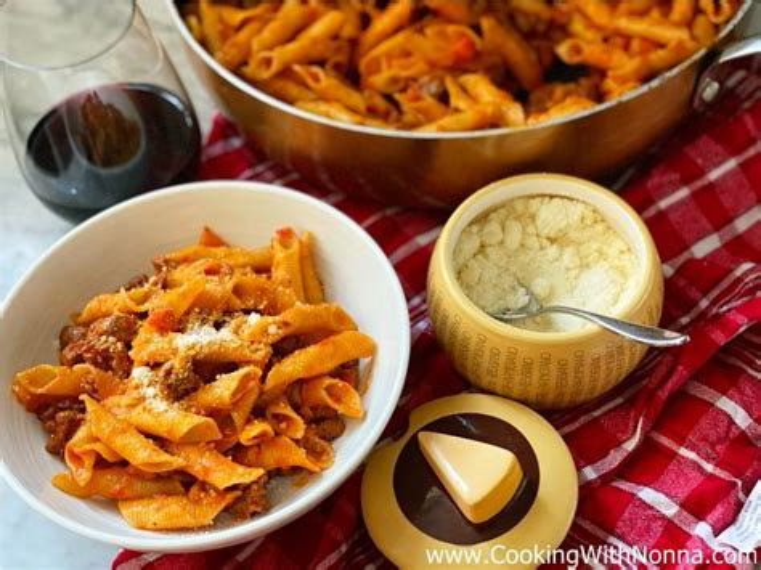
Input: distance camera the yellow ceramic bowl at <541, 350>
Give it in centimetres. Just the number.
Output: 78.6
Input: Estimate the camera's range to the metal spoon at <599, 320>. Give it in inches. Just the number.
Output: 30.9
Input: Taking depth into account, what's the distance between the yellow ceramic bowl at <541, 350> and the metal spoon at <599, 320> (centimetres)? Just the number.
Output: 3.2
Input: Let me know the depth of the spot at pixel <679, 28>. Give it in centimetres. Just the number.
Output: 90.2
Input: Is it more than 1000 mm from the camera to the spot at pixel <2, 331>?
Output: No
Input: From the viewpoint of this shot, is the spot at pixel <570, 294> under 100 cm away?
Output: Yes
